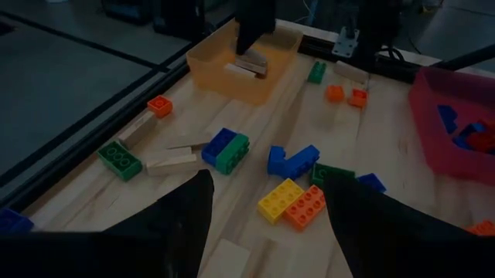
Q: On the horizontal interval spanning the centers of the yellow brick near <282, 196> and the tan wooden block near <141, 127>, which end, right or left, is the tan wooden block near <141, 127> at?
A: left
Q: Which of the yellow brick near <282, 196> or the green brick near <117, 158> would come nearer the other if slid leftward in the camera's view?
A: the yellow brick
